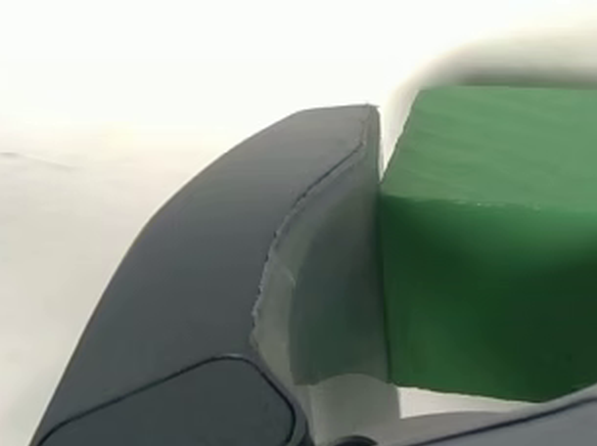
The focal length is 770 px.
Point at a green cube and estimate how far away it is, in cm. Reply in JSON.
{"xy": [515, 202], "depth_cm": 10.4}
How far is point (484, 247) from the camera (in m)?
0.11
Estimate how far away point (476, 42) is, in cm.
16.3
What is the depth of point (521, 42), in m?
0.16
